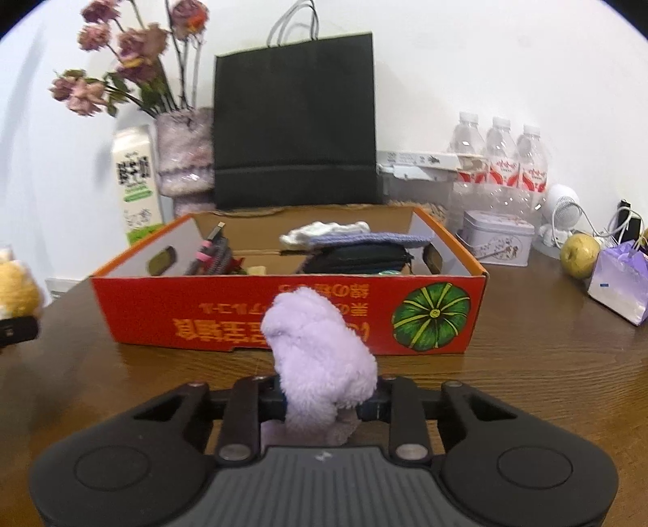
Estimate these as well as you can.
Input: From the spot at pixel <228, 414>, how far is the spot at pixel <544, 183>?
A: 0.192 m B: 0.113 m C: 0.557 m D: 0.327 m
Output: C
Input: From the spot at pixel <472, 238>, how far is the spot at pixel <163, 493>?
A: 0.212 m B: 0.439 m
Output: B
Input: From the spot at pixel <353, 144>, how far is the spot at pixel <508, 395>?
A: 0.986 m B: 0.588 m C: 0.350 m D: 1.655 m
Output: C
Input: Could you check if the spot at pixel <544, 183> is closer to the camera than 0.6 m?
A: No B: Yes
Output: B
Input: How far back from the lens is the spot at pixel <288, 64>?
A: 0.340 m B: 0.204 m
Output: A
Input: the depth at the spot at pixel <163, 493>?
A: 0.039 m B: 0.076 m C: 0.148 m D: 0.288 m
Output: A
